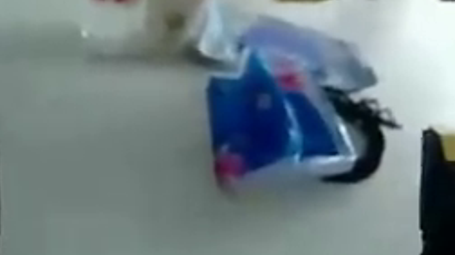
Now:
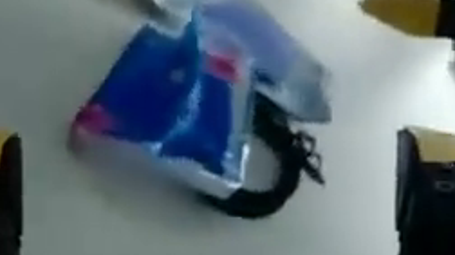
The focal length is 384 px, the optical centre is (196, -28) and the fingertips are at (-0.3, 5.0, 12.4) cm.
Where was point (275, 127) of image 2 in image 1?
[344, 105]
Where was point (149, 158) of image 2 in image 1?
[290, 169]
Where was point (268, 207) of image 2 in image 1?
[372, 164]
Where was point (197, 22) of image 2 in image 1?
[256, 54]
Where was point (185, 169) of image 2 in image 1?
[316, 163]
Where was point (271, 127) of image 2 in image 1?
[342, 106]
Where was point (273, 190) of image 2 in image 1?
[369, 151]
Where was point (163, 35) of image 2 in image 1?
[228, 78]
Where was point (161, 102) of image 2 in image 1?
[268, 127]
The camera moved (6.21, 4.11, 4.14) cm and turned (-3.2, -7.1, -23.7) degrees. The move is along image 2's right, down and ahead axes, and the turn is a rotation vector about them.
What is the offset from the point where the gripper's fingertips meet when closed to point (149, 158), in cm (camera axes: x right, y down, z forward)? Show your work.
Match in image 1: (290, 169)
Lens distortion: large, but it has little effect on this depth
Corrected for the turn = (290, 169) rotated by (3.2, 7.1, 23.7) degrees = (253, 178)
Disparity in x = 253 - 149 = 104 px
Pixels from centre = 253 - 196 = 57 px
Depth = (focal length · move right - pixels from centre · move ahead) / disparity = (384 · 6.21 - 57 · 4.14) / 104 = (2384.64 - 235.98) / 104 = 2148.66 / 104 = 20.7 cm
Right of the camera ≈ -2.7 cm
Down from the camera ≈ 11.0 cm
From the fingertips = (right, down, depth) - fingertips = (-2.7, 11.0, 20.7) - (-0.3, 5.0, 12.4) = (-2.4, 6.0, 8.3) cm
Between the fingers? no
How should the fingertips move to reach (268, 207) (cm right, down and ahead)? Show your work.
Match in image 1: (372, 164)
Lens distortion: too large to triangulate
Depth ≈ 24.2 cm
Right of the camera ≈ 5.3 cm
Down from the camera ≈ 17.3 cm
From the fingertips = (right, down, depth) - fingertips = (5.3, 17.3, 24.2) - (-0.3, 5.0, 12.4) = (5.6, 12.3, 11.8) cm
Between the fingers? no
